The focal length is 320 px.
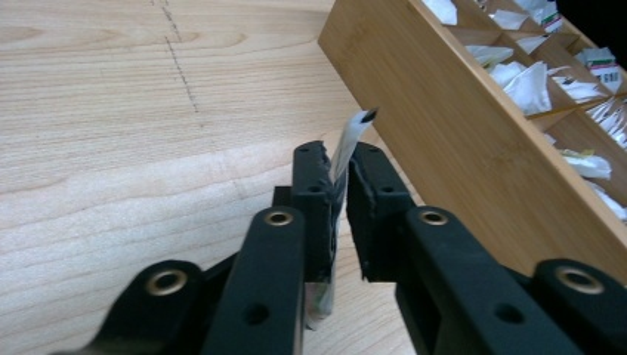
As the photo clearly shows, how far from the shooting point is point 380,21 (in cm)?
20.4

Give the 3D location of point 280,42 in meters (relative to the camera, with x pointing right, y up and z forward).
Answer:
(-0.025, 0.103, 0.242)

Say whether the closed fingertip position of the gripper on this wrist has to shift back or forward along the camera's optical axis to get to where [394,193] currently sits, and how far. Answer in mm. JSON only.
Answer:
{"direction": "back", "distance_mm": 30}

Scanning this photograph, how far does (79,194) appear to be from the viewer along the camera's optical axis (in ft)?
0.44

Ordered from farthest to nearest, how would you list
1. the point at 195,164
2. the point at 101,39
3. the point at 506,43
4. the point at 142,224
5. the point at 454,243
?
the point at 506,43 > the point at 101,39 > the point at 195,164 > the point at 142,224 > the point at 454,243

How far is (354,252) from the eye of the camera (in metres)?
0.17

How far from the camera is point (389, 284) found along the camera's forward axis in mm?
165

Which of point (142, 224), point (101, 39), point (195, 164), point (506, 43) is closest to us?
point (142, 224)

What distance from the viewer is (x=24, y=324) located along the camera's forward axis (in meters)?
0.11

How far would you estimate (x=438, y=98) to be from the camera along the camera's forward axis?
0.597 ft

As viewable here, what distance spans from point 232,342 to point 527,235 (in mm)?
162

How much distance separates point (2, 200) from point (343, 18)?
0.712ft

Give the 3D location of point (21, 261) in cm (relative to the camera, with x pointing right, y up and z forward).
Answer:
(-10.6, -3.0, 11.5)

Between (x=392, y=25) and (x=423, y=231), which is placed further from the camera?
(x=392, y=25)

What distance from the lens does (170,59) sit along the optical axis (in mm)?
192

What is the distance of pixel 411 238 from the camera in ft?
0.24

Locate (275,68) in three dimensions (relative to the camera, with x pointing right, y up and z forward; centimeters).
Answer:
(-2.6, 7.6, 22.3)

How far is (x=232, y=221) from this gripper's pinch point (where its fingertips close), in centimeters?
6.6

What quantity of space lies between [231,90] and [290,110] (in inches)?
1.51

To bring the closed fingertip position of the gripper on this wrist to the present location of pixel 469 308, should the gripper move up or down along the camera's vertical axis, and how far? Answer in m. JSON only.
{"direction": "down", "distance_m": 0.019}

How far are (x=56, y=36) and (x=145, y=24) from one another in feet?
0.16

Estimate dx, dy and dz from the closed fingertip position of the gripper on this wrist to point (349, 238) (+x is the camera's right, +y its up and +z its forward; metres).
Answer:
(0.009, -0.031, 0.060)

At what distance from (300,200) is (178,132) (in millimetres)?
112

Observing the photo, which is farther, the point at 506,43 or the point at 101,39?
the point at 506,43

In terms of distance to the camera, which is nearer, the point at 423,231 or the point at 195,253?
the point at 423,231

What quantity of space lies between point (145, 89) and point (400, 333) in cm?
18.3

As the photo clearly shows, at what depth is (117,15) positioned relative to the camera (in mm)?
196
